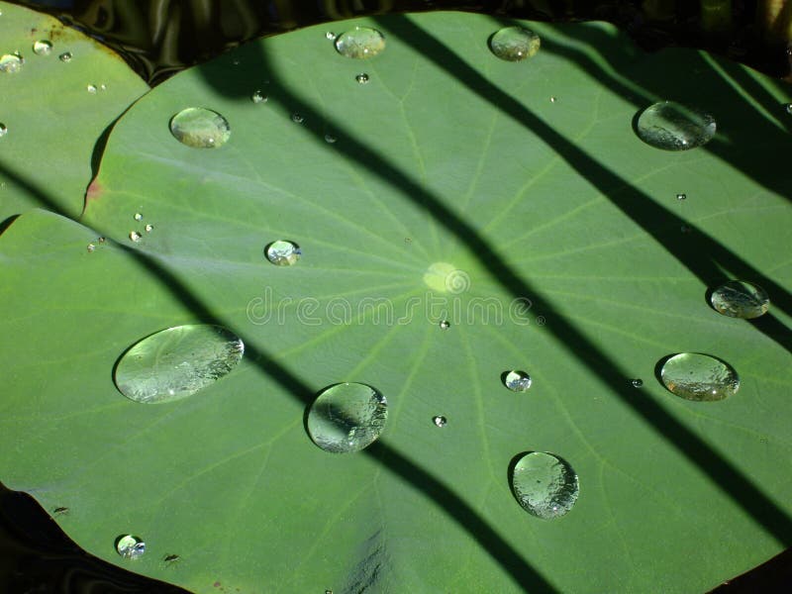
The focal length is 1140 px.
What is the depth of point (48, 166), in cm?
28.8
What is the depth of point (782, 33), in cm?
31.5
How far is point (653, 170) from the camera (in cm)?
27.7
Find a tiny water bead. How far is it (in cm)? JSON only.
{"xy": [177, 362], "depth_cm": 25.0}
